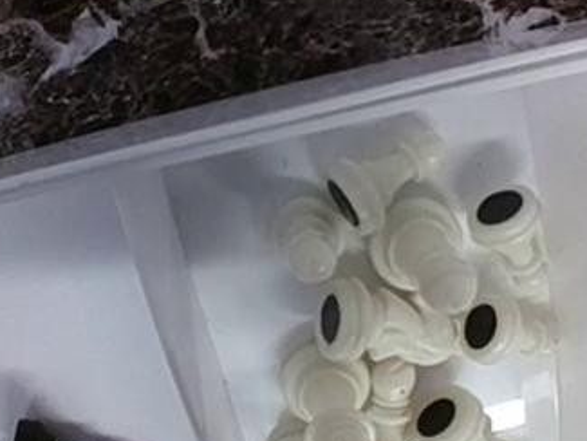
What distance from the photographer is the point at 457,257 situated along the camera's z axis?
126 millimetres

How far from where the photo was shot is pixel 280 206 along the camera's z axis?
126mm

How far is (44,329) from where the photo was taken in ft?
0.435

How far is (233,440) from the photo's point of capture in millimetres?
134

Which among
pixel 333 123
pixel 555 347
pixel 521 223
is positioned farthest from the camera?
pixel 555 347

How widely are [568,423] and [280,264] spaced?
8.8 cm

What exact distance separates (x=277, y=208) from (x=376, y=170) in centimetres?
2.2

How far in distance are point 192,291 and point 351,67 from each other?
0.189ft

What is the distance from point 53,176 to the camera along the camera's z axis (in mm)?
87

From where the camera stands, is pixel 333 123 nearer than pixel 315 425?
Yes

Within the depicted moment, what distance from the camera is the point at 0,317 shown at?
13.2cm

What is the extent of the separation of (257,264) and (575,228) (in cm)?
7.1

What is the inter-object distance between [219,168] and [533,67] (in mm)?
65

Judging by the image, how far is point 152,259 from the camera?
0.411 feet

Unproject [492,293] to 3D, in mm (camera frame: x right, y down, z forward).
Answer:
(43, 16, 130)

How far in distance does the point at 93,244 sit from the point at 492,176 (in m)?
0.086

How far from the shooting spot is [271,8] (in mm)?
121

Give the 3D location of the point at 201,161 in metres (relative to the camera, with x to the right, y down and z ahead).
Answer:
(-0.019, -0.012, 0.124)

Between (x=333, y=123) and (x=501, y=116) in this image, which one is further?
(x=501, y=116)

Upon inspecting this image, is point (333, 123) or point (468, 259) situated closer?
point (333, 123)

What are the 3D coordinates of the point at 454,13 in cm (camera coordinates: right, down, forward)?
(3.4, -4.3, 12.2)

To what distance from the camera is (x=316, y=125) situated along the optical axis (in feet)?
0.285

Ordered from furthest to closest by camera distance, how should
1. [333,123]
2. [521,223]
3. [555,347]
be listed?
1. [555,347]
2. [521,223]
3. [333,123]
